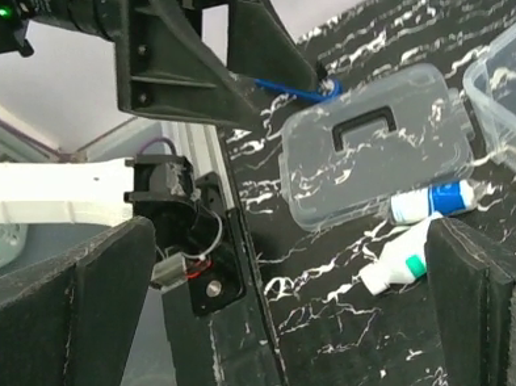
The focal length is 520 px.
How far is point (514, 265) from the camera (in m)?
0.102
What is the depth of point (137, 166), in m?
0.556
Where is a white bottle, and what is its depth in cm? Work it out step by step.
Pixel: (402, 264)
Edge pixels: (395, 239), (420, 276)
Size in the image = √((420 - 395)² + (276 - 239)²) = 45 px
Actual size ≈ 4.2 cm
Distance from the camera = focal length · actual size / size in the image = 520 · 4.2 / 45 = 48.5 cm
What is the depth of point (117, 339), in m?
0.119
